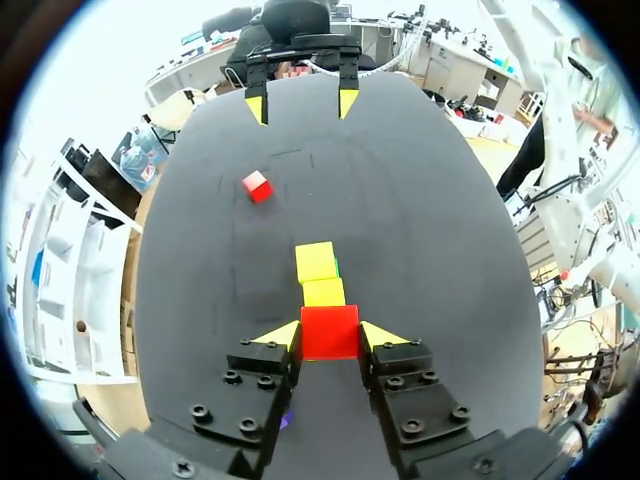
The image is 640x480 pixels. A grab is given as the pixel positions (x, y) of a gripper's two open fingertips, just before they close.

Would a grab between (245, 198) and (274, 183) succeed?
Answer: Yes

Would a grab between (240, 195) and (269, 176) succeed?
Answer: Yes

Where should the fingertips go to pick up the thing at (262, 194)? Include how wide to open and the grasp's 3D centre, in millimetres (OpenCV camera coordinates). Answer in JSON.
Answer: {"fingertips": [[244, 199], [272, 181]], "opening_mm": 51, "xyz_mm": [-107, -82, 299]}

